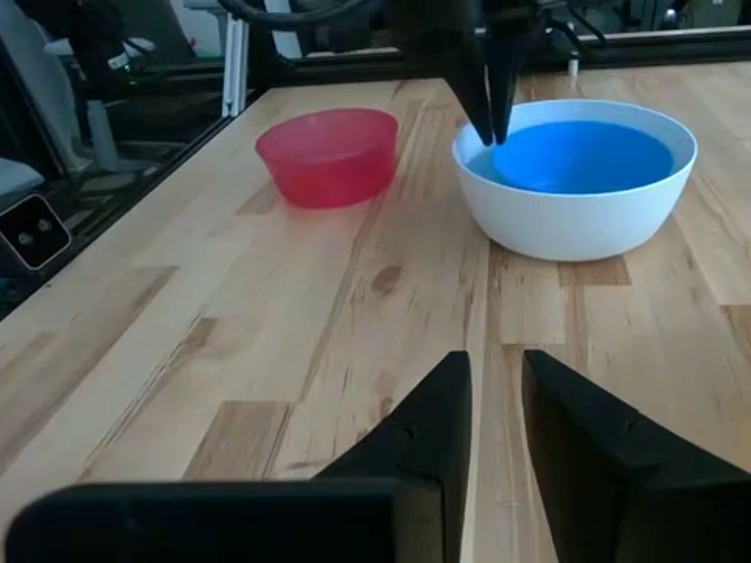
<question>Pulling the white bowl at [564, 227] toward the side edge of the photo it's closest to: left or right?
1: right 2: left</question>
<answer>1</answer>
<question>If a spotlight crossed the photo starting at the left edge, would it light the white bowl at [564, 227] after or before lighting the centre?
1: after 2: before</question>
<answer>1</answer>
